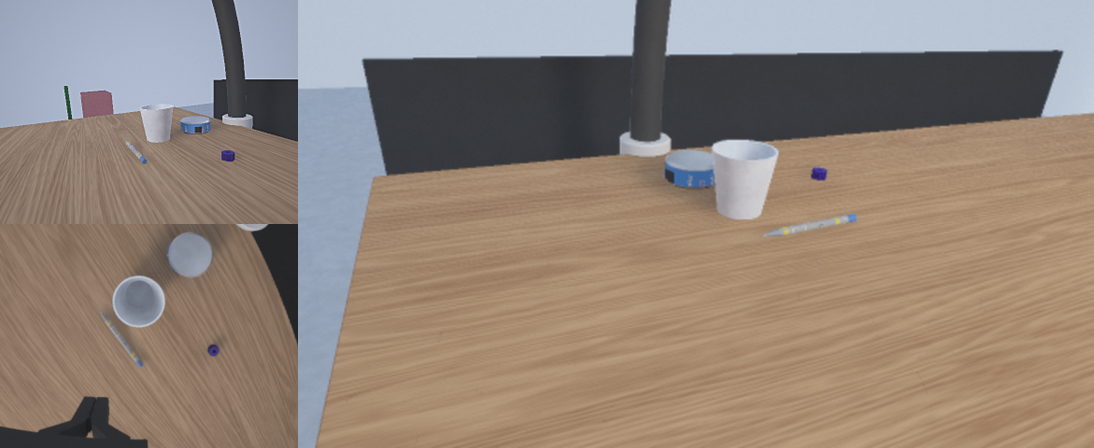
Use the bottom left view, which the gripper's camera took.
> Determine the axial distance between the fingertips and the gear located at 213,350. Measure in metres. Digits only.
0.361
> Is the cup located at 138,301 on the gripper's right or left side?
right
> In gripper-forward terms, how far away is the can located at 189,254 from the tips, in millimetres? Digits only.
317
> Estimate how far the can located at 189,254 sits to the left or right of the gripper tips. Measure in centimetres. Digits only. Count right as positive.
11.4
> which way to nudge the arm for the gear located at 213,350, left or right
right
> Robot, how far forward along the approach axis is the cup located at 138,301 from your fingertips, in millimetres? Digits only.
353
